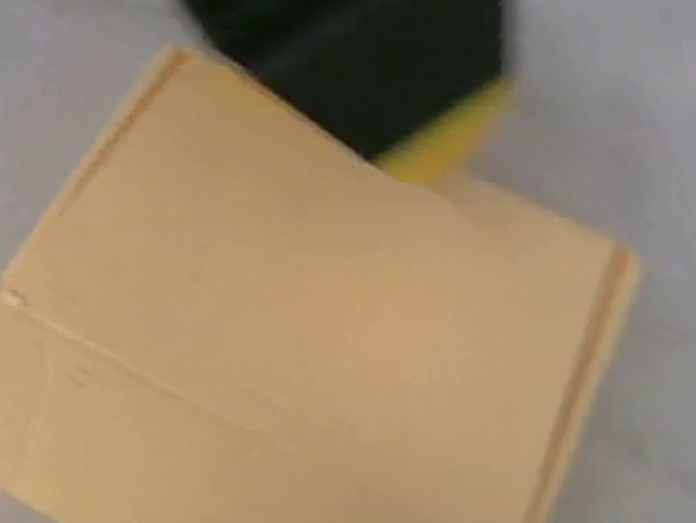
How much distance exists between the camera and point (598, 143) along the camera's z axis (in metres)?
0.324

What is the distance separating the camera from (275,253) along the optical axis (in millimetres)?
234

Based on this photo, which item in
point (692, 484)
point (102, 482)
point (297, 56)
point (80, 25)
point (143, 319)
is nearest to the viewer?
point (297, 56)

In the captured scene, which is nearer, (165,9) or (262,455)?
(262,455)

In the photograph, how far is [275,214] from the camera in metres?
0.240

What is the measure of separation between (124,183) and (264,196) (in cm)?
3.9

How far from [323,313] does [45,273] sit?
0.074 meters

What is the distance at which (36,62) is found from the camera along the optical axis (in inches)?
11.94

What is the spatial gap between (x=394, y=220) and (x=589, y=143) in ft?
0.359

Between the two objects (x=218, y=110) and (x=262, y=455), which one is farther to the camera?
(x=218, y=110)

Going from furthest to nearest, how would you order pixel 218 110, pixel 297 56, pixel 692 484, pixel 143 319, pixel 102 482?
pixel 692 484
pixel 218 110
pixel 143 319
pixel 102 482
pixel 297 56

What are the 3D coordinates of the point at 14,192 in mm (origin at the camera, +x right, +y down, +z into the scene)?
(-112, -23, 278)

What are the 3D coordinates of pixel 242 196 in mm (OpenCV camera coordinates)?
(-30, -18, 240)

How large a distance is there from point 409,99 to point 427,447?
0.086 metres

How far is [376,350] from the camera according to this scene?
22.8 cm

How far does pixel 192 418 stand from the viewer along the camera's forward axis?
207mm

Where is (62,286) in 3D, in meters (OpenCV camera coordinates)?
(-0.073, 0.006, 0.214)

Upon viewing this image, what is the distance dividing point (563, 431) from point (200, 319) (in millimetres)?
98

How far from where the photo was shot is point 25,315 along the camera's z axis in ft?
0.680

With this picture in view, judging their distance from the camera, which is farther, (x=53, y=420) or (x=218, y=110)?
(x=218, y=110)

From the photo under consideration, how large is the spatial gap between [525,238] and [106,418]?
0.421 feet

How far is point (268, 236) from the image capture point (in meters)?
0.236

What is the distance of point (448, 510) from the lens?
0.694 feet
